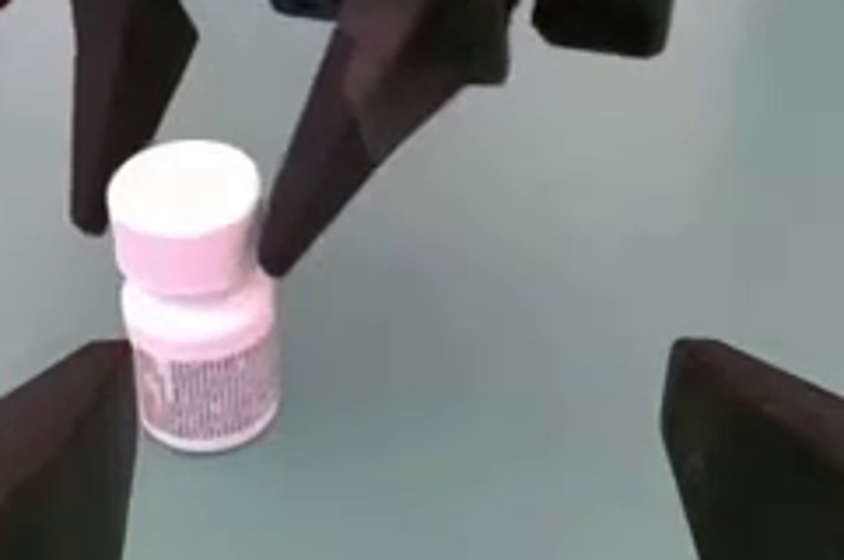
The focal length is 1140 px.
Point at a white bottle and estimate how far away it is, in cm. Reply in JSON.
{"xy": [187, 187], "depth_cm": 24.1}
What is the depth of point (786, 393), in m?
0.09
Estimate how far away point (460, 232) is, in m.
0.33
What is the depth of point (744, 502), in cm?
9.0
